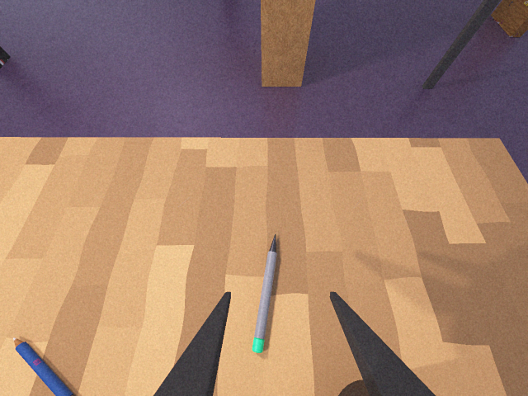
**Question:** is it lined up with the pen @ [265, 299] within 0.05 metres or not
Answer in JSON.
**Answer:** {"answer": false}

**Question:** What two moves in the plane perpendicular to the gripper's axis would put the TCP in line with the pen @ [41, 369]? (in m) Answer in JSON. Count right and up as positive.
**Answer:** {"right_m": -0.196, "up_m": -0.111}

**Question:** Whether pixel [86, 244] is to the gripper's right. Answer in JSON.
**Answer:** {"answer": false}

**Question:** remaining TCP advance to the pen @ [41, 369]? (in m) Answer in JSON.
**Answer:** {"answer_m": 0.047}

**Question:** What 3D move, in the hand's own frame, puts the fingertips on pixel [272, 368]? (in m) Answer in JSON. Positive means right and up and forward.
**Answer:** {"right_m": 0.000, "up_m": -0.115, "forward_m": 0.049}

